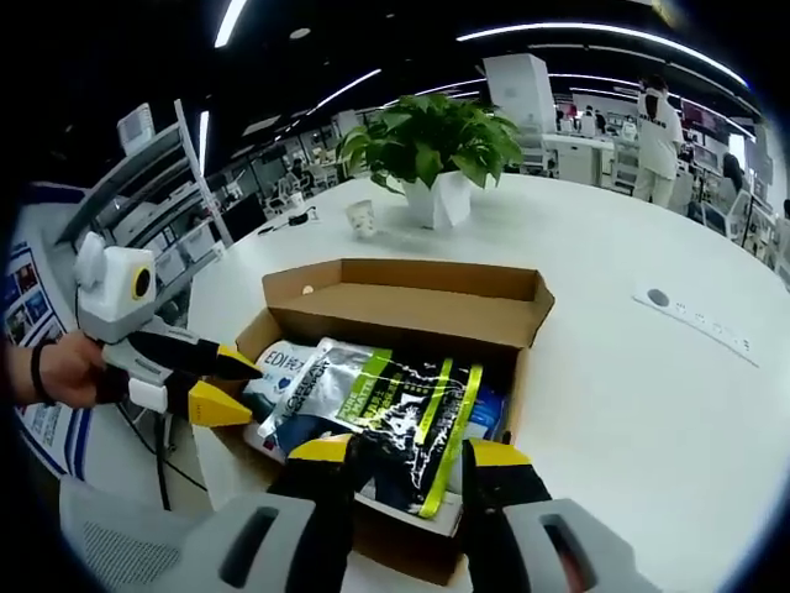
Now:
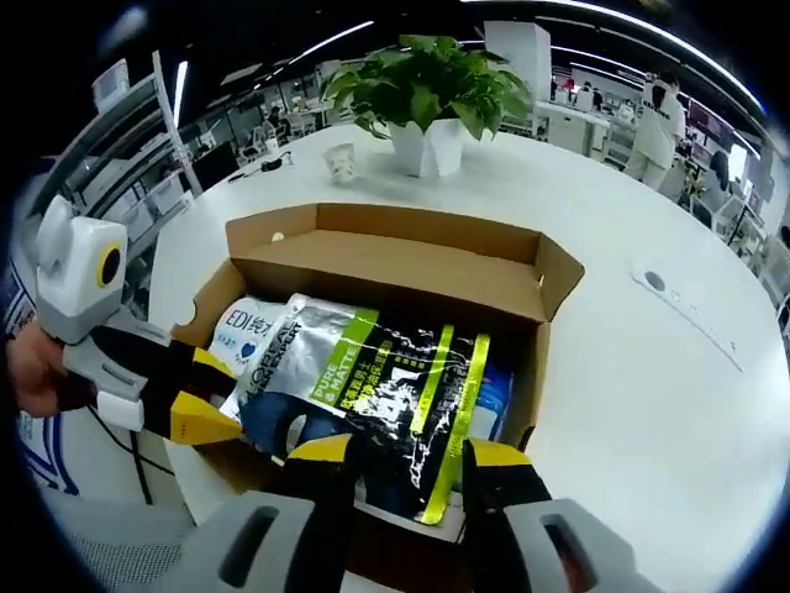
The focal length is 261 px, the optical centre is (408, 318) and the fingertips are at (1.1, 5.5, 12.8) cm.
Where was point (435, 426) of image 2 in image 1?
[435, 438]
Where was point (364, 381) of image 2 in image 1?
[379, 404]
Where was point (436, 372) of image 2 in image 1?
[437, 396]
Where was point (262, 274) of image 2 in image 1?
[295, 322]
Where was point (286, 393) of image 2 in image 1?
[316, 415]
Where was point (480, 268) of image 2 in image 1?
[481, 309]
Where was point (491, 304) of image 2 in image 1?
[481, 338]
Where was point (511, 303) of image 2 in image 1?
[498, 335]
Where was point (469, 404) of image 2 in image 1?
[463, 420]
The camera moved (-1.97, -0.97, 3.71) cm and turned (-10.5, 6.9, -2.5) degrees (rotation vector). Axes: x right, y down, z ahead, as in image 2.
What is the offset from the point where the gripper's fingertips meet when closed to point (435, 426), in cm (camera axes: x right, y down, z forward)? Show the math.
Same point in image 1: (435, 438)
Lens distortion: too large to triangulate
Depth ≈ 13.0 cm
Right of the camera ≈ 1.5 cm
Down from the camera ≈ 5.7 cm
From the fingertips = (right, down, depth) − fingertips = (1.5, 5.7, 13.0) − (1.1, 5.5, 12.8) = (0.4, 0.2, 0.2) cm
Between the fingers? yes
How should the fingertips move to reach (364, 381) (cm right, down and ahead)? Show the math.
Same point in image 1: (379, 404)
Lens distortion: too large to triangulate
Depth ≈ 15.1 cm
Right of the camera = (x − centre x) × depth ÷ focal length = (364 − 408) × 15.1 ÷ 261 = -2.5 cm
Down from the camera = (y − centre y) × depth ÷ focal length = (381 − 318) × 15.1 ÷ 261 = 3.6 cm
From the fingertips = (right, down, depth) − fingertips = (-2.5, 3.6, 15.1) − (1.1, 5.5, 12.8) = (-3.6, -1.9, 2.3) cm
Between the fingers? no
